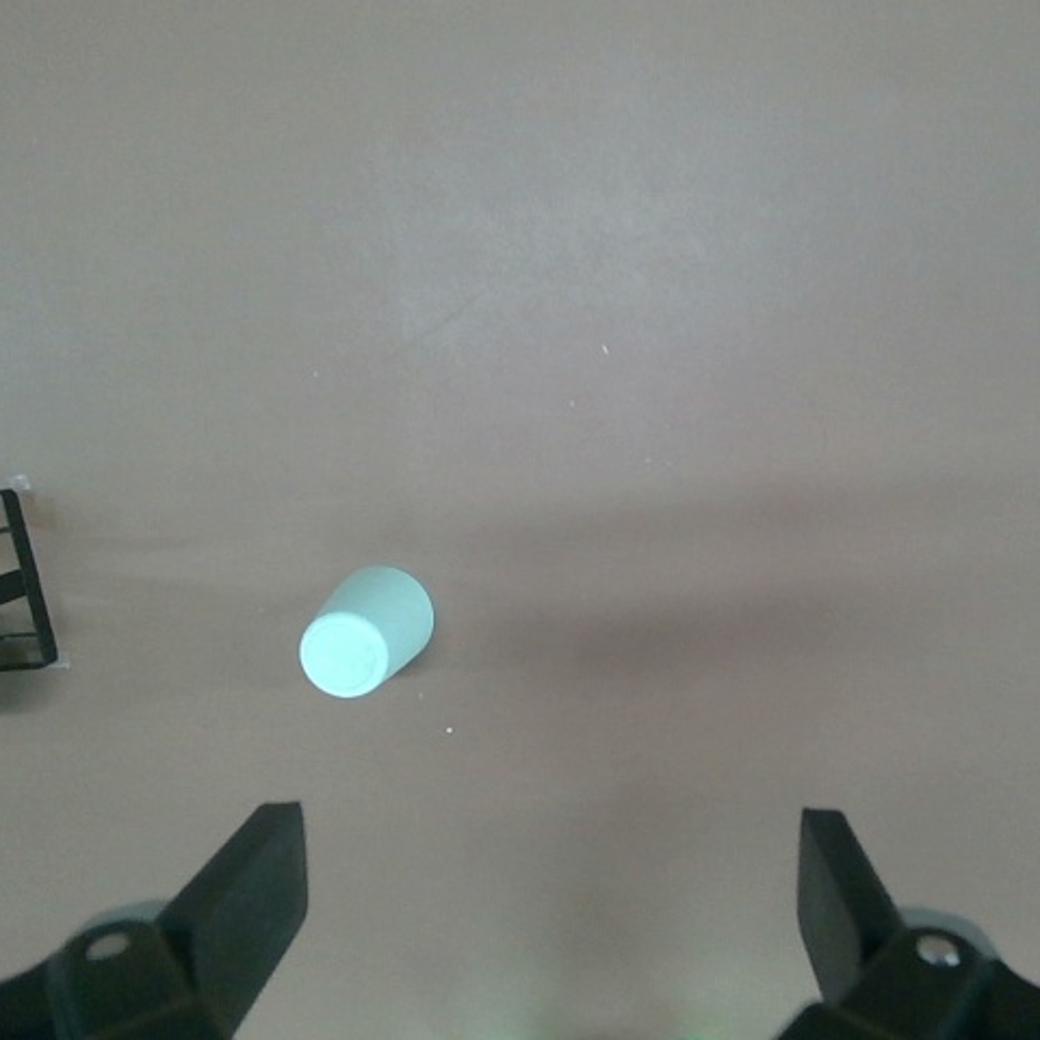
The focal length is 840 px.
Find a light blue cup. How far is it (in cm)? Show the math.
Pixel: (373, 627)
Opposite edges: (332, 598), (402, 669)
Size in the image = √((402 - 332)² + (669 - 598)²) = 100 px
Actual size ≈ 6.4 cm
Distance = focal length × actual size / size in the image = 840 × 6.4 / 100 = 53.8 cm
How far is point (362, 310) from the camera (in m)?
0.56
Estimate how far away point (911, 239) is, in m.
0.55
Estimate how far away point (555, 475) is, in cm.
58.2
